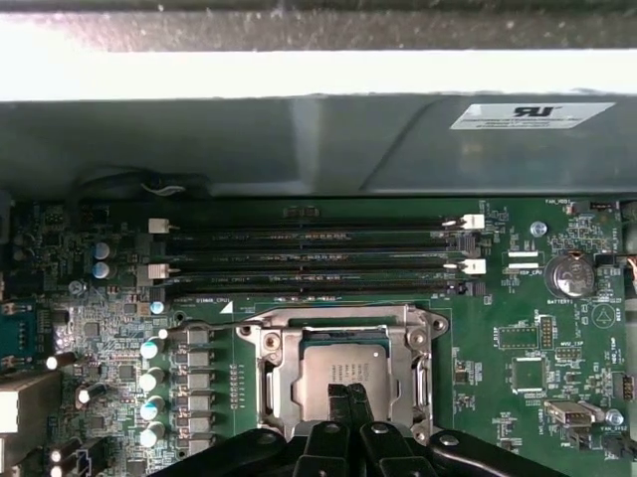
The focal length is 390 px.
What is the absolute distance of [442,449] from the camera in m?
0.10

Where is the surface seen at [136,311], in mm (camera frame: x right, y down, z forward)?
(-89, 33, 191)

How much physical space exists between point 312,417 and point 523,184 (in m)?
0.15

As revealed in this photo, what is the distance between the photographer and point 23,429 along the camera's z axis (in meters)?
0.17

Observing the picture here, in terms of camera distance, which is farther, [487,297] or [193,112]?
[487,297]

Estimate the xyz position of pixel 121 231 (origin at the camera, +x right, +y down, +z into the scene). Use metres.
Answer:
(-0.097, -0.006, 0.192)

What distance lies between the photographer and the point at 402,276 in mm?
192

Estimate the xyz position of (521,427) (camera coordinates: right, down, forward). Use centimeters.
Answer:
(10.0, 9.2, 19.4)

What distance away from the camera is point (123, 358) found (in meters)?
0.19

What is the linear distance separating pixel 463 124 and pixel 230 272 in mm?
131

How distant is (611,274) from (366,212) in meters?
0.13

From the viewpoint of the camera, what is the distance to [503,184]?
17.9 cm

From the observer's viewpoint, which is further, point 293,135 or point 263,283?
point 263,283

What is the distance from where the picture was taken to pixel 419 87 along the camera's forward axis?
0.153 ft

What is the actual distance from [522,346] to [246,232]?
5.84 inches

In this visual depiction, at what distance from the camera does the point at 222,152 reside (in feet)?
0.44

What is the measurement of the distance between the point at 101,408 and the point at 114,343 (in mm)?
32

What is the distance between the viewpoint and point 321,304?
0.19 metres

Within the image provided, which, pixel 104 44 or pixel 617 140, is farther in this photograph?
pixel 617 140

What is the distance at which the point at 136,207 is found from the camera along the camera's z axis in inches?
7.57

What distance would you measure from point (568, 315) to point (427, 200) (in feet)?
0.30

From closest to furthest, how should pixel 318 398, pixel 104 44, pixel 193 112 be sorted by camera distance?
1. pixel 104 44
2. pixel 193 112
3. pixel 318 398

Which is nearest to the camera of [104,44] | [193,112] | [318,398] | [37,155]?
[104,44]
